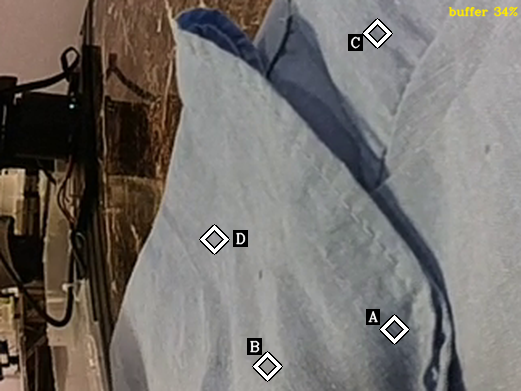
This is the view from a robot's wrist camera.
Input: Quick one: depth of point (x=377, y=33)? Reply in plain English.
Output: The distance from the camera to point (x=377, y=33) is 111 millimeters.
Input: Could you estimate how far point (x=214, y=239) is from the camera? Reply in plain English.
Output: Point (x=214, y=239) lies at roughly 177 millimeters from the camera.
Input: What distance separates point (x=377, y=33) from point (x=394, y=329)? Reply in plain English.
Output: The actual distance between point (x=377, y=33) and point (x=394, y=329) is close to 61 millimeters.
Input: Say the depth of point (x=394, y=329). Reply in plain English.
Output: Along the camera's viewing axis, point (x=394, y=329) is 100 millimeters out.
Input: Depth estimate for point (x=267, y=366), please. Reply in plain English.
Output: The distance between the lens and point (x=267, y=366) is 140 millimeters.
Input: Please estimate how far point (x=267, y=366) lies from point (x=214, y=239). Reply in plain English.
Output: The estimated distance from point (x=214, y=239) to point (x=267, y=366) is 50 millimeters.
